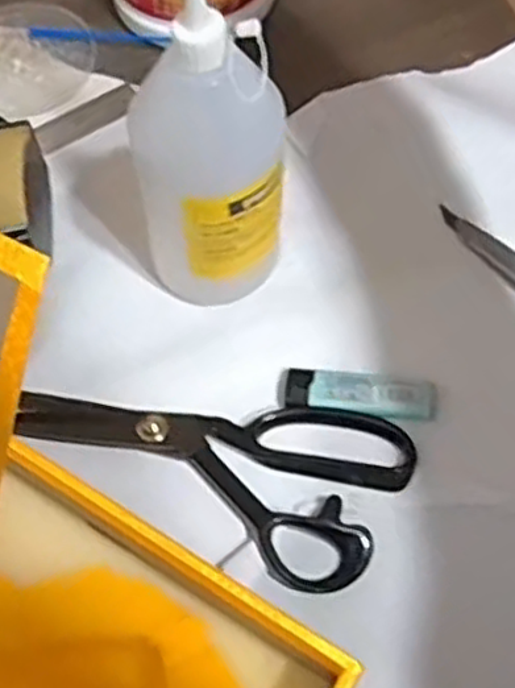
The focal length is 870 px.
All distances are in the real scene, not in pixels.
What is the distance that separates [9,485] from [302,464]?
0.149m

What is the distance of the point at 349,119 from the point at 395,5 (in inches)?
4.69

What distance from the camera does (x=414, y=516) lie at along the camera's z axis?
0.442m

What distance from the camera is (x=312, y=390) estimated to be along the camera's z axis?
46.7cm

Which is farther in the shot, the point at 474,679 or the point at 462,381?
the point at 462,381

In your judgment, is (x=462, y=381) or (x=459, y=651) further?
(x=462, y=381)

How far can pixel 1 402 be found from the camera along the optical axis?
0.879ft

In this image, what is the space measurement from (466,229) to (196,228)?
173 mm

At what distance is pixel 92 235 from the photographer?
0.525 m

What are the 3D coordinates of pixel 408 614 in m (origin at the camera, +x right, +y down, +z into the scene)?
(0.072, 0.130, 0.421)

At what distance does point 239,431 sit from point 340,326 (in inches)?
3.39

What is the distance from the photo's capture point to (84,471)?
0.447 m

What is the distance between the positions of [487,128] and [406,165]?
0.057m

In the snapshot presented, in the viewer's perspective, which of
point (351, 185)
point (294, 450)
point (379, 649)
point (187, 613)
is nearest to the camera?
point (187, 613)

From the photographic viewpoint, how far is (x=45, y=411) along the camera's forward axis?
46.1cm

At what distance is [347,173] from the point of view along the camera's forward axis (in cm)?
53.3

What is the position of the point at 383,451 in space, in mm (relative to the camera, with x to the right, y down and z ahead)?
(65, 56, 454)

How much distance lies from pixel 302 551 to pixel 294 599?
0.024 metres

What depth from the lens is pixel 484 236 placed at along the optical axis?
51.6cm

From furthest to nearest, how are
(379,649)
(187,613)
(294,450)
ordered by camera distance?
(294,450) → (379,649) → (187,613)

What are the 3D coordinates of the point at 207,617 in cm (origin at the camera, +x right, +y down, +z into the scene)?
(-2.2, 11.8, 37.1)

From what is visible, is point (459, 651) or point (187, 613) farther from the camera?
point (459, 651)

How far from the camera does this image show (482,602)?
0.424 meters
